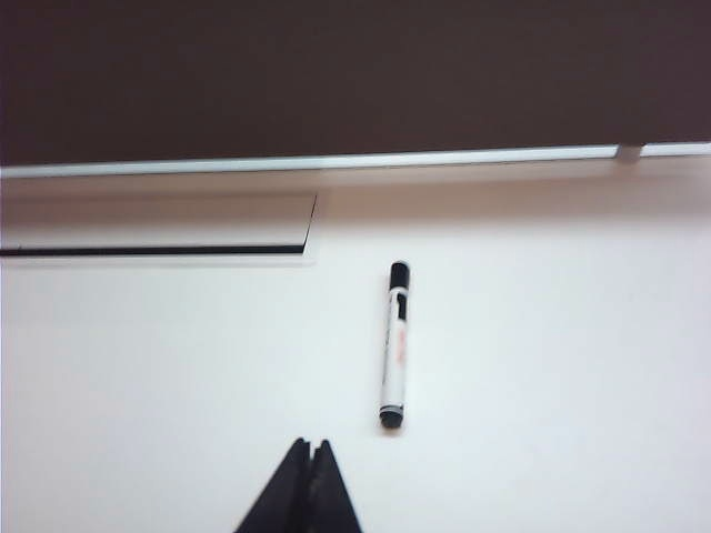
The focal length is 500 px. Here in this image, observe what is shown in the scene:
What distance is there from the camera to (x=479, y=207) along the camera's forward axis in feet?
1.627

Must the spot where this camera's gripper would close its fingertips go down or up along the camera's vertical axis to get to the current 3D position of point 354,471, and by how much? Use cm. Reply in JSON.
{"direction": "down", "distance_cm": 9.0}

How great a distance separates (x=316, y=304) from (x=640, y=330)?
247 mm

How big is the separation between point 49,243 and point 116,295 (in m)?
0.125

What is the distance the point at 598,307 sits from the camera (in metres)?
0.393

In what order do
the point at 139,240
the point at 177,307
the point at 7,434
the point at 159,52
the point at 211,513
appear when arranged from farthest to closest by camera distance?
the point at 139,240, the point at 159,52, the point at 177,307, the point at 7,434, the point at 211,513

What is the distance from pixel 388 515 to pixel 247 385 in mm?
135

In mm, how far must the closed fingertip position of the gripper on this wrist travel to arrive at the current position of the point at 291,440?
250

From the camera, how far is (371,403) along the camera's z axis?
1.136 ft

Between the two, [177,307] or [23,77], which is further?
[23,77]

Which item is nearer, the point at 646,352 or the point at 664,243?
the point at 646,352

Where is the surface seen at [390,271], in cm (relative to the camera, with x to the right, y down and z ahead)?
(2.4, 0.6, 42.4)

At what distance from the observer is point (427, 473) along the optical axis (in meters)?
0.308

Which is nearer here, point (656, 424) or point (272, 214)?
point (656, 424)

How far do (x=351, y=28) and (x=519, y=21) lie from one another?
5.49 inches

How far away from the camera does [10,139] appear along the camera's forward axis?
55.1 cm

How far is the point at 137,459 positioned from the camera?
0.329 meters

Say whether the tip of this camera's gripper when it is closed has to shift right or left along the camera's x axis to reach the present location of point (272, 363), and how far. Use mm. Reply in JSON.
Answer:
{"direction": "left", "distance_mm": 58}

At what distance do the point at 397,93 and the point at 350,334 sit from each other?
0.238 metres

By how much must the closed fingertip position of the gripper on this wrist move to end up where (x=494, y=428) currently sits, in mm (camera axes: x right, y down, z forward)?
(95, 68, 230)

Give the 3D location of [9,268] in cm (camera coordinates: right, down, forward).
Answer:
(-33.6, 0.3, 48.3)

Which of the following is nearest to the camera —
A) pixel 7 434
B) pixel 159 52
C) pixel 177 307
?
pixel 7 434

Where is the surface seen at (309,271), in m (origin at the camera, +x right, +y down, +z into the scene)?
(-0.047, 0.006, 0.447)

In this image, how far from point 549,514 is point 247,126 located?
430 mm

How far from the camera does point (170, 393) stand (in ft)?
1.197

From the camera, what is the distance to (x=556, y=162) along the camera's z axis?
0.544 m

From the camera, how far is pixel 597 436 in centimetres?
31.6
